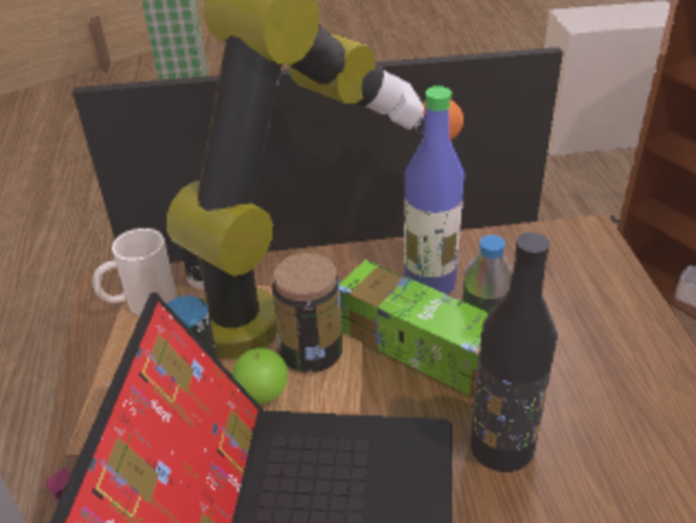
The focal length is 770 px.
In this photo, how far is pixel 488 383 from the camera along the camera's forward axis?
0.793 metres

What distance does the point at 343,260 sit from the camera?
1.162m

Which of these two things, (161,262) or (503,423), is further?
(161,262)

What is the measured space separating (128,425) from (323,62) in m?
0.525

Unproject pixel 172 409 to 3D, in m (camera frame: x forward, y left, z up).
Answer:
(0.783, 0.175, -0.148)

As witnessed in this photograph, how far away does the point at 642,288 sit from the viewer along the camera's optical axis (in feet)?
3.580

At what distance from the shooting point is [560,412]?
0.929 metres

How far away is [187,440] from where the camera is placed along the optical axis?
78.9cm

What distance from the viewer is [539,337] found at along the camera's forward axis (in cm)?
74.3

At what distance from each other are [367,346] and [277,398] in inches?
5.62

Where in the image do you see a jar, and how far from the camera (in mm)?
(308, 313), 915 mm

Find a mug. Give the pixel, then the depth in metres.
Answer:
[139,271], 1.027 metres

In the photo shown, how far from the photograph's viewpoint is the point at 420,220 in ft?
3.315

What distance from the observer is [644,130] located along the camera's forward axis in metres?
1.769

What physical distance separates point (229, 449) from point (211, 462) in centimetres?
3.7

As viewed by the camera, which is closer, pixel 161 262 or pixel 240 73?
pixel 240 73

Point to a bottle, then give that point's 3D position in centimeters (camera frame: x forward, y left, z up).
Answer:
[514, 365], at (75.6, -16.4, -10.2)

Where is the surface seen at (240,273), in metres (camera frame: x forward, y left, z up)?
(0.933, 0.128, -0.014)

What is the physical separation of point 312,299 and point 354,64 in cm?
37.9
